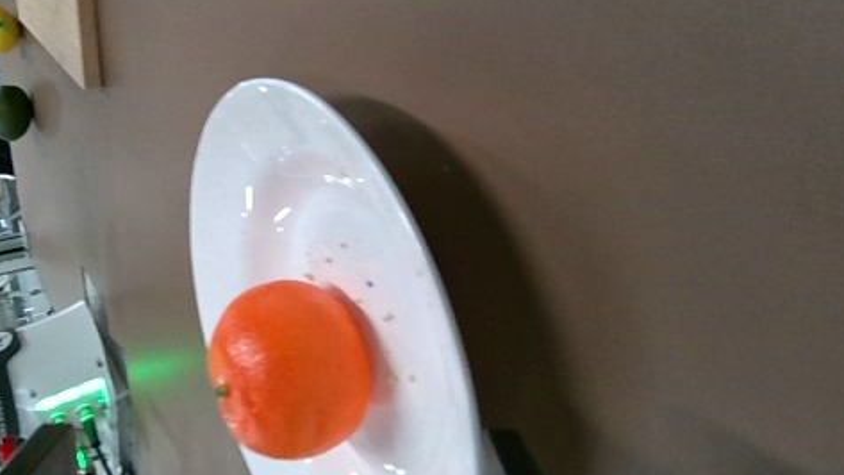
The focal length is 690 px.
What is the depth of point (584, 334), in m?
0.19
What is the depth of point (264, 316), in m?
0.28
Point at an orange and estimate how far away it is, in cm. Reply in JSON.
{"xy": [288, 359], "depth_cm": 26.8}
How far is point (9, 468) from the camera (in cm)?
12.7
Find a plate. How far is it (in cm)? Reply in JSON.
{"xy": [293, 197], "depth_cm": 31.0}
